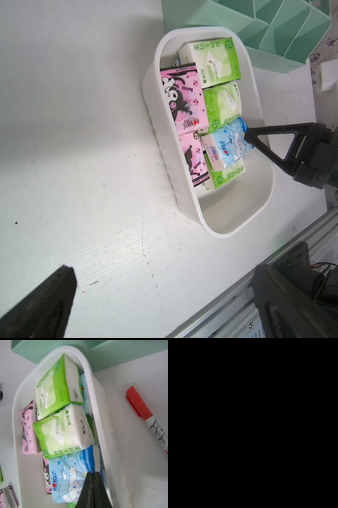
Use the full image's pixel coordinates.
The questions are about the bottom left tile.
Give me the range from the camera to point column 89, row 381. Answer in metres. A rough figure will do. around 0.08 metres
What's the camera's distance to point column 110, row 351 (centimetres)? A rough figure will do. around 11 centimetres
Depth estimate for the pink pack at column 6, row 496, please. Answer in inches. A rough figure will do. around 12 inches
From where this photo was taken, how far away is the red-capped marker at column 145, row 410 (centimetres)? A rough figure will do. around 10 centimetres
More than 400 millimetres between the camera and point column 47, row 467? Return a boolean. false
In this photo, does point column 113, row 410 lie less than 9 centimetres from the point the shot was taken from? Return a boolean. false
